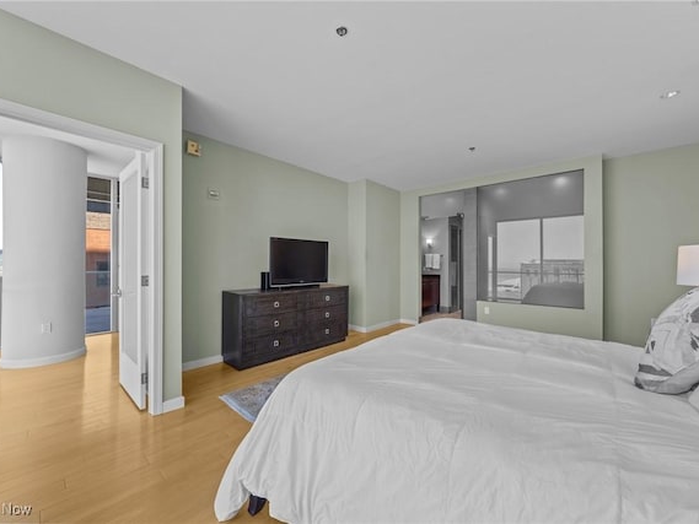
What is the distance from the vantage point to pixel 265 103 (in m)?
2.82

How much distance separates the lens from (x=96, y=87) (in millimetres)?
2178

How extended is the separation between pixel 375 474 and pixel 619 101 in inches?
136

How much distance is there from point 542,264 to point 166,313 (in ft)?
15.2

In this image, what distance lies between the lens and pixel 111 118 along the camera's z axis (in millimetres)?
2232

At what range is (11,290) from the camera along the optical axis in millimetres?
3494

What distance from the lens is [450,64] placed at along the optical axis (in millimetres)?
2219

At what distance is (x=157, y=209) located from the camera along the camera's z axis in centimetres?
243

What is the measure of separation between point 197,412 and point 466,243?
172 inches

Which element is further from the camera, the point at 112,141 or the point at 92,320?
the point at 92,320

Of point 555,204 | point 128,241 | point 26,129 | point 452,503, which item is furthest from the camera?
point 555,204

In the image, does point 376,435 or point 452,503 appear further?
point 376,435

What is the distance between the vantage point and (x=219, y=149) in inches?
146

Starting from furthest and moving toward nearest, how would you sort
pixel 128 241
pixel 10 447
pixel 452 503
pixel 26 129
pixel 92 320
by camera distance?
pixel 92 320 > pixel 26 129 > pixel 128 241 > pixel 10 447 > pixel 452 503

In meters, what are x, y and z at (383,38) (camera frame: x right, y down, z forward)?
(0.22, -1.40, 1.98)

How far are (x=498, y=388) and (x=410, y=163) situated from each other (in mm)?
3673

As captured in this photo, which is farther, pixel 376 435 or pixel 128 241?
pixel 128 241

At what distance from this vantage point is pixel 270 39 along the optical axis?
79.5 inches

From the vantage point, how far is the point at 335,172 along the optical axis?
4904 millimetres

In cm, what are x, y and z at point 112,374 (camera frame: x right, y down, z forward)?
(-241, 115, 328)

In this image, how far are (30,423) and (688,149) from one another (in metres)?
6.87

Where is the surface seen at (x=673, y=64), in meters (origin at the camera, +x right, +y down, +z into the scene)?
(2.26, -1.37, 2.14)

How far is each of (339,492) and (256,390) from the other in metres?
1.92
